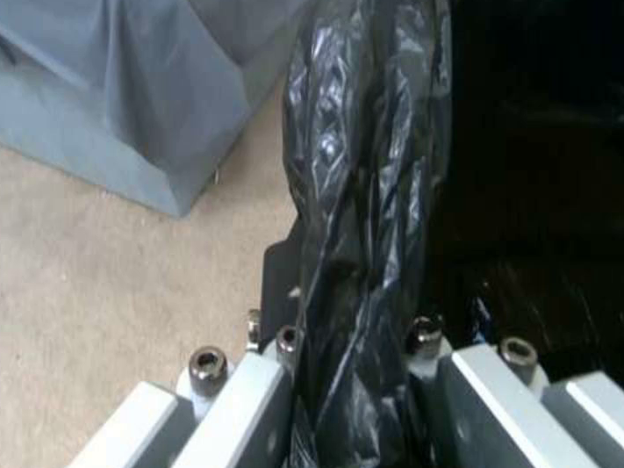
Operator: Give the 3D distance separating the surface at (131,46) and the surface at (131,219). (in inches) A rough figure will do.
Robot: 10 in
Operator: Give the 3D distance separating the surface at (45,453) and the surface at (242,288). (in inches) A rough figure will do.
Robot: 10 in
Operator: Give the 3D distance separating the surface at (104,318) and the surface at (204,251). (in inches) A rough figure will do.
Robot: 6 in
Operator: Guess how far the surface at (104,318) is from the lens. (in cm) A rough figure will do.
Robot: Close to 54 cm.
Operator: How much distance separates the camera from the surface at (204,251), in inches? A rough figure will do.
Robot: It's about 23 in away.
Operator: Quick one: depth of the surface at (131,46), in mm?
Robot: Somewhere near 426 mm.
